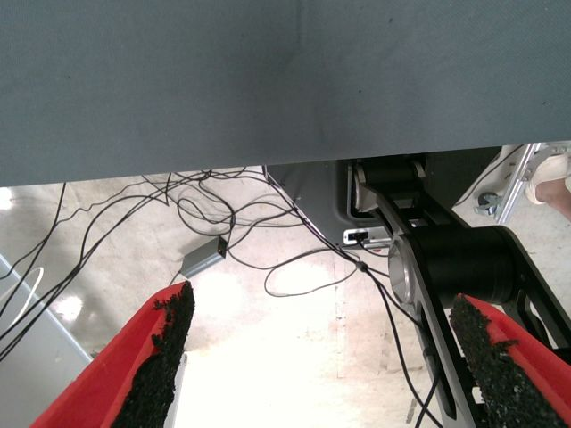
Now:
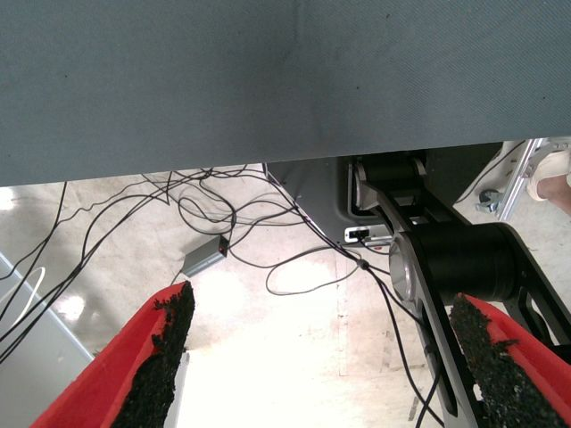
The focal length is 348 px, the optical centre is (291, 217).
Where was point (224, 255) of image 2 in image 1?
[223, 256]
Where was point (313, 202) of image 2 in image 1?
[312, 204]
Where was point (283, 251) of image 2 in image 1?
[282, 252]
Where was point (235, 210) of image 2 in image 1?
[235, 212]
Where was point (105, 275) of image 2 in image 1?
[103, 275]
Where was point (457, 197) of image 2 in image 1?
[456, 200]
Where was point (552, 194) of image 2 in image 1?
[551, 198]
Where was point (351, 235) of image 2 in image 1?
[350, 237]
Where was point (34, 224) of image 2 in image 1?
[33, 224]
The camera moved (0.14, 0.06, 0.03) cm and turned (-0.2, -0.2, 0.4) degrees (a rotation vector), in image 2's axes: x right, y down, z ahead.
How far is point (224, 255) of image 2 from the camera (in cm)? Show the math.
In image 1: (223, 256)
Lens distortion: small
With the camera's turn undone = (223, 256) rotated by (0.2, 0.2, -0.4) degrees = (225, 255)
Shift in x = 225 - 224 = 1 px, too small to triangulate
Depth ~ 138.3 cm
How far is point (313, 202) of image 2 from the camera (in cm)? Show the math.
In image 1: (312, 204)
Lens distortion: small
With the camera's turn undone = (312, 204) rotated by (0.2, 0.2, -0.4) degrees = (313, 203)
Shift in y = 203 - 202 = 1 px, too small to triangulate
Depth ~ 95.2 cm
